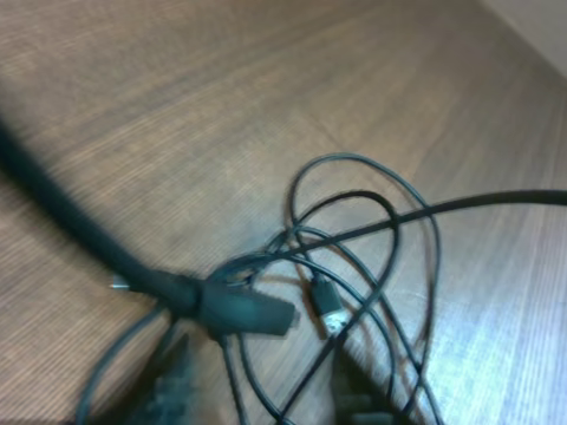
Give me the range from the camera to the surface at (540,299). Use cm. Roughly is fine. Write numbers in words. Thirty centimetres.
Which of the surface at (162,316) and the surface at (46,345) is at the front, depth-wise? The surface at (46,345).
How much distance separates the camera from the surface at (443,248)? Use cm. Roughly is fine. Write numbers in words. Twenty-eight centimetres.
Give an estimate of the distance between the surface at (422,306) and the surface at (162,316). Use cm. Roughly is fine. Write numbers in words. Sixteen centimetres.
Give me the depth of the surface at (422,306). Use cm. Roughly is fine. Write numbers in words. Twenty-four centimetres.
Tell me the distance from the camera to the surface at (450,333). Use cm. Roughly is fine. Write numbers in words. Twenty-four centimetres.
